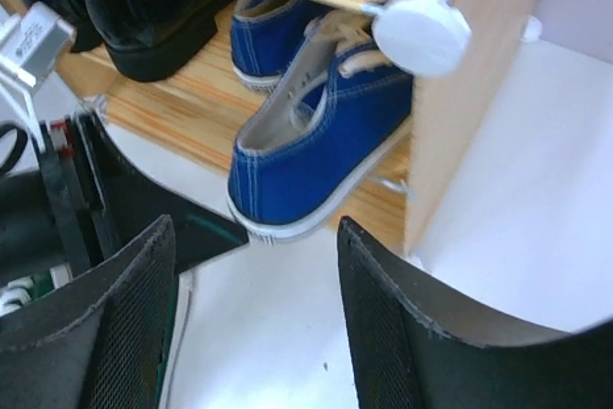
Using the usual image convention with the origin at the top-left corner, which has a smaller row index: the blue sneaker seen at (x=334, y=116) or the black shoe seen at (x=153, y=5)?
The black shoe.
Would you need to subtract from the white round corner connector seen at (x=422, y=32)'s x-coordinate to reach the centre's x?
Yes.
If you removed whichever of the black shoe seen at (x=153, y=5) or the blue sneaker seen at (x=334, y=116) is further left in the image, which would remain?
The blue sneaker.
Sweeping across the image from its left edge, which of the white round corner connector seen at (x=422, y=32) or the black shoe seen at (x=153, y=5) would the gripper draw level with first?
The black shoe.
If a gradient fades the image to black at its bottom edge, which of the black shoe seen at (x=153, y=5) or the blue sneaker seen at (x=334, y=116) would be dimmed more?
The blue sneaker.
